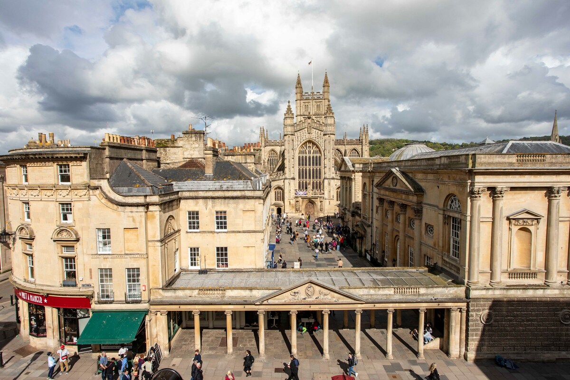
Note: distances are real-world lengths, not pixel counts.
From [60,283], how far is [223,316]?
1054cm

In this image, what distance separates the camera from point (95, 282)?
19234 mm

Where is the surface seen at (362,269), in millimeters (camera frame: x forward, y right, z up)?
(22250, 5422, -5522)

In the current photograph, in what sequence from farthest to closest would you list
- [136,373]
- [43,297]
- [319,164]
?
1. [319,164]
2. [43,297]
3. [136,373]

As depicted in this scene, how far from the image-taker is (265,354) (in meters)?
19.4

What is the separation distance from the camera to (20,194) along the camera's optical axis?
20359mm

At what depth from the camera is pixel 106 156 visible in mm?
20766

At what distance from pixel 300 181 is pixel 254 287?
52.3 m

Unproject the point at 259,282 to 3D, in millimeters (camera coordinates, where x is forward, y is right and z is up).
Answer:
(20312, -1620, -5919)

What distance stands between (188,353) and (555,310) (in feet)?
71.3

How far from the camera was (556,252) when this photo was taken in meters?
18.2

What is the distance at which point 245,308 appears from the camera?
1861cm

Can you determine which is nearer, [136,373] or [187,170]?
[136,373]

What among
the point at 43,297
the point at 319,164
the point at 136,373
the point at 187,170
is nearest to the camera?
the point at 136,373

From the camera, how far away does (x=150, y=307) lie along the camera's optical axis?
1888cm

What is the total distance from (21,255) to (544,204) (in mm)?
32314

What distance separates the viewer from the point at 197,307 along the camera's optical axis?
18.7 meters

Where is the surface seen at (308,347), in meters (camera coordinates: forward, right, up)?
(20.11, 1.48, -9.97)

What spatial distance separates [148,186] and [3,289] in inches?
941

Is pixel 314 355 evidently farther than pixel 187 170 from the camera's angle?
No

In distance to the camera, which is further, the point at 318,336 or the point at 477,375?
the point at 318,336

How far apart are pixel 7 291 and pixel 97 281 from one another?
63.0 feet

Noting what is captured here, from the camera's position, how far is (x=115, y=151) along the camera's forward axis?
22.0m
